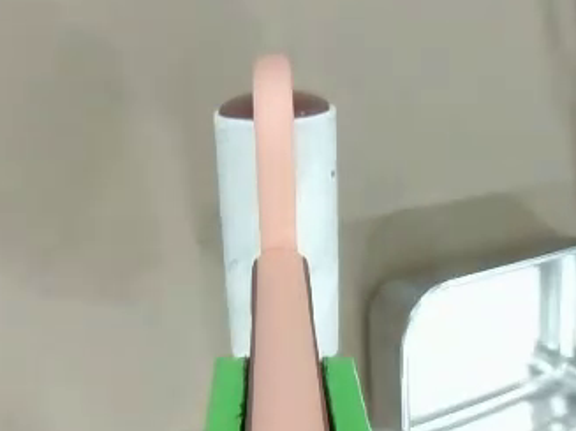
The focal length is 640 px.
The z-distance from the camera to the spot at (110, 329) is 31.0 centimeters.
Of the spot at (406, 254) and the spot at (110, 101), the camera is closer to the spot at (110, 101).
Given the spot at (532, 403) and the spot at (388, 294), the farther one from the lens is the spot at (532, 403).
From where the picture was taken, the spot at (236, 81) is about 31.7 centimeters away.
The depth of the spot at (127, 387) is 31.7 centimeters.
